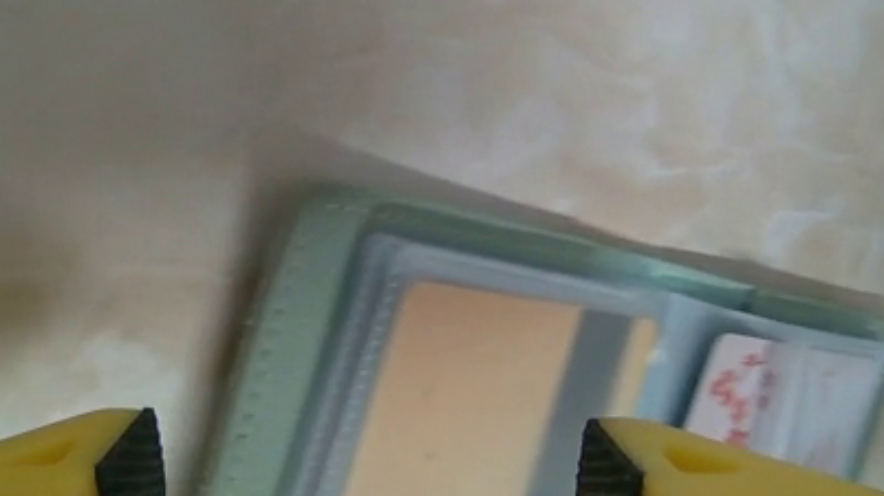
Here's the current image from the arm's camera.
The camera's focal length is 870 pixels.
Before grasping the orange card near x=468, y=483, what lateral and vertical alignment move is needed?
1: right: 0.6in, down: 1.4in 2: right: 0.6in, up: 1.4in
Answer: 1
How much further along its pointing direction must the tool tip go to reach the level of the orange card near x=468, y=483?
1: 4.1in 2: 2.2in 3: 7.8in 4: 1.2in
Answer: 4
